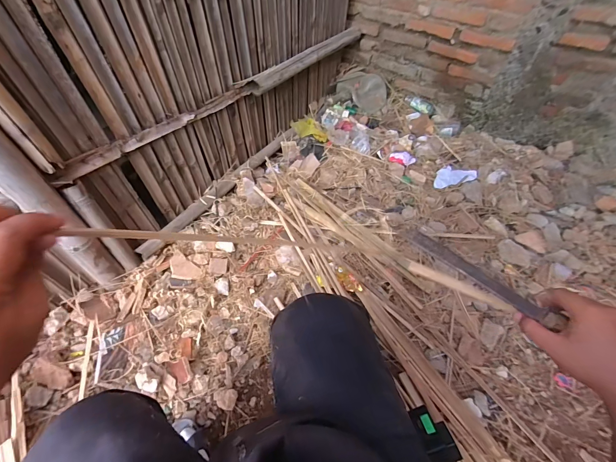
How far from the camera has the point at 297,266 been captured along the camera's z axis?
3.232ft

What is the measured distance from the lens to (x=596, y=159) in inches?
52.38

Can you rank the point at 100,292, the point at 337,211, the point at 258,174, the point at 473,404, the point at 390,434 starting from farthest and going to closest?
the point at 258,174
the point at 337,211
the point at 100,292
the point at 473,404
the point at 390,434

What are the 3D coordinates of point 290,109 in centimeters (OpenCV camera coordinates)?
(-8.1, -55.7, 137.3)

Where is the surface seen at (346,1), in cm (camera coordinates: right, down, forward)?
(16.8, -103.3, 135.4)

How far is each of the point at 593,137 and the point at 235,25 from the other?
146.8cm

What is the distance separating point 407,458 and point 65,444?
43.1cm

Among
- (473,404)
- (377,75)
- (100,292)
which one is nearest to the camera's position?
(473,404)

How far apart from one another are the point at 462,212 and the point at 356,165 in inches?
17.28

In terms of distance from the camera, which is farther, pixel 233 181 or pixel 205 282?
pixel 233 181

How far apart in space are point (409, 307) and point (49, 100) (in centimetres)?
103.4

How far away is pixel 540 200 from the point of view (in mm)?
1166

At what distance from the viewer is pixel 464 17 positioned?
49.73 inches

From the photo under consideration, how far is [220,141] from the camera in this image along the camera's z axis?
3.493 ft

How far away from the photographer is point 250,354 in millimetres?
853

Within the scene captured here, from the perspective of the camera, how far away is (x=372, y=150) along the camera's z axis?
4.313 feet

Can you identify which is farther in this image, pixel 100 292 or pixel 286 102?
pixel 286 102

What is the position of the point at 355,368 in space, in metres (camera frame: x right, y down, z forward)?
(0.067, 0.200, 0.450)

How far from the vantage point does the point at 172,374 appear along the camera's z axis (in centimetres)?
78.3

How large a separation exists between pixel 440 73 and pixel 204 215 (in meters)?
1.249

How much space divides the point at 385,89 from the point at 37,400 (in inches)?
68.63

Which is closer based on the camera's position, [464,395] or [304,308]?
[304,308]

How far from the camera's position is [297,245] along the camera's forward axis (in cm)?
102.7
